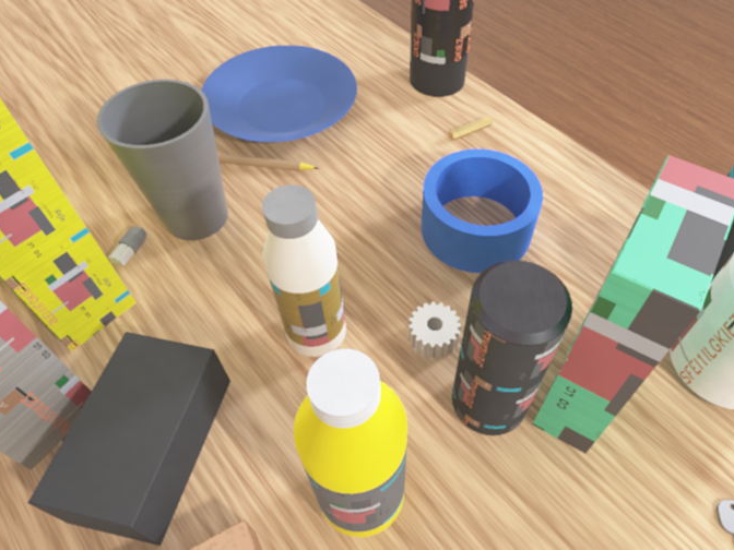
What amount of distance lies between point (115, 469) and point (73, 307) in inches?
5.28

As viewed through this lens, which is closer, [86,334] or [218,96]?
[86,334]

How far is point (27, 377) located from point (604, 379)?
32.9cm

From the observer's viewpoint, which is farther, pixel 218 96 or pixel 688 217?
pixel 218 96

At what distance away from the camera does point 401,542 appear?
13.86 inches

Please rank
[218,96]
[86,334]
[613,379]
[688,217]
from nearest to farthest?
[688,217], [613,379], [86,334], [218,96]

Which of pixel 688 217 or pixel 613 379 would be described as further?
pixel 613 379

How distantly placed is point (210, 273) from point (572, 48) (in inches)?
73.20

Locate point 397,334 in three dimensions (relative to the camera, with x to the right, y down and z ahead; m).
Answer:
(0.023, 0.045, 0.437)

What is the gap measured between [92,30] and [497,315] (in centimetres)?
63.3

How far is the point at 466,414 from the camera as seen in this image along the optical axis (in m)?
0.375

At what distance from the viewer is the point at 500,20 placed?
6.749 feet

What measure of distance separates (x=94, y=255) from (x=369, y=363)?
0.832 feet

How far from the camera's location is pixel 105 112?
42.8 cm

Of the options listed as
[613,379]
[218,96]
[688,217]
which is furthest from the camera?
[218,96]

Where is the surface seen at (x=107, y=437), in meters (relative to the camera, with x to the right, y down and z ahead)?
(-0.151, 0.095, 0.350)

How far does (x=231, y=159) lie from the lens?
54.6 cm

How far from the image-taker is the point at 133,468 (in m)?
0.338

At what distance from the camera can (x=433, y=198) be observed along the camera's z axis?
45.3 centimetres

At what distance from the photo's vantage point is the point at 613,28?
2.008 metres

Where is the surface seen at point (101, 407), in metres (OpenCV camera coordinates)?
(-0.160, 0.080, 0.361)

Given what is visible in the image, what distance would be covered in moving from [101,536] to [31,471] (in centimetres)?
6.9

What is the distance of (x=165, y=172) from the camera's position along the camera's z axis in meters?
0.424
